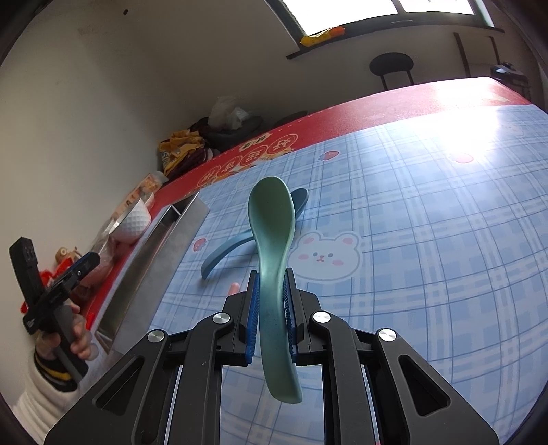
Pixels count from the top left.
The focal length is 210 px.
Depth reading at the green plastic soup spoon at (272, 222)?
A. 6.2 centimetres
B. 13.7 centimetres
B
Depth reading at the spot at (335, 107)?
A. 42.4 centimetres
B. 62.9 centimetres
A
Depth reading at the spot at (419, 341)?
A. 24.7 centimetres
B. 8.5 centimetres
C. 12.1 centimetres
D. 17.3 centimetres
B
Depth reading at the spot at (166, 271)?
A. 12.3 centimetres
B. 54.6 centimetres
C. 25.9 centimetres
C
